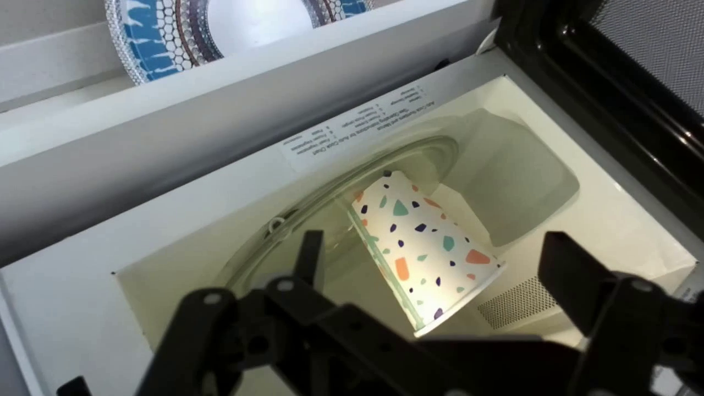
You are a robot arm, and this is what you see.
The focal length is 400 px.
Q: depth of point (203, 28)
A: about 62.3 centimetres
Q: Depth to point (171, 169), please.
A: about 24.0 centimetres
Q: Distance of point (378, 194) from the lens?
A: about 31.9 centimetres
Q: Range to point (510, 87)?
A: about 33.3 centimetres
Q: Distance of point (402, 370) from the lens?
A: about 7.5 centimetres
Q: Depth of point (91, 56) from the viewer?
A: about 65.6 centimetres
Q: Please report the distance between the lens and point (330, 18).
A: about 71.7 centimetres
